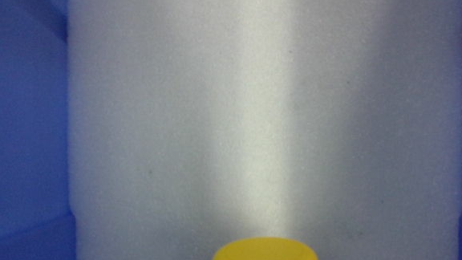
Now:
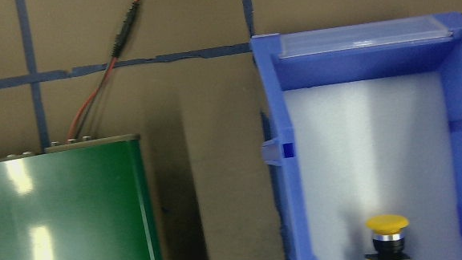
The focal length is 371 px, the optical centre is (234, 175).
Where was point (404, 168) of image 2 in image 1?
[355, 117]
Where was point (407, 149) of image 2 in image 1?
[368, 74]
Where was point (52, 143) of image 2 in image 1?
out of view
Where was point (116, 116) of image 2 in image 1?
out of view
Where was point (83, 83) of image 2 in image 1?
out of view
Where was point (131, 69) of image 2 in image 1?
out of view
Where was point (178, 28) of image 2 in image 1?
out of view
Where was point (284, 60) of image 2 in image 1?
out of view
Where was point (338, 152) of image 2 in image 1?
[208, 55]
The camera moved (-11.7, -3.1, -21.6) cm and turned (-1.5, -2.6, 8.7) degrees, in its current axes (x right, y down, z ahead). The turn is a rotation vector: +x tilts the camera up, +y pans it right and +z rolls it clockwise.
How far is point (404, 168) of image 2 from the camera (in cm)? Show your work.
Match in image 1: (355, 117)
Lens distortion: small
Without the rotation = (355, 117) rotated by (1.5, 2.6, -8.7) degrees = (363, 87)
Parallax in y = 87 - 168 = -81 px
Pixels from centre = 87 - 175 = -88 px
Depth = (focal length * move down - pixels from centre * move ahead) / parallax = (371 * (-3.1) - (-88) * (-21.6)) / (-81) = (-1150.1 - 1900.8) / (-81) = -3050.9 / (-81) = 37.7 cm
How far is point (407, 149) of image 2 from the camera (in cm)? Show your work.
Match in image 1: (368, 74)
Lens distortion: small
Without the rotation = (368, 74) rotated by (1.5, 2.6, -8.7) degrees = (370, 41)
Parallax in y = 41 - 149 = -108 px
Pixels from centre = 41 - 175 = -134 px
Depth = (focal length * move down - pixels from centre * move ahead) / parallax = (371 * (-3.1) - (-134) * (-21.6)) / (-108) = (-1150.1 - 2894.4) / (-108) = -4044.5 / (-108) = 37.4 cm
